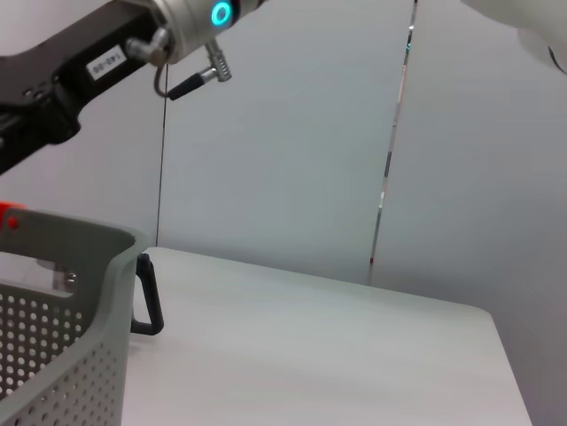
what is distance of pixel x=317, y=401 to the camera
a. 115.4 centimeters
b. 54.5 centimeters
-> b
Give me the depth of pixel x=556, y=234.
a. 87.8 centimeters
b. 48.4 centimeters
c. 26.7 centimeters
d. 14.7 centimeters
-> a
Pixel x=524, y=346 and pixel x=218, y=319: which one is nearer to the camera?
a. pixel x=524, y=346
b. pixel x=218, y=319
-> b
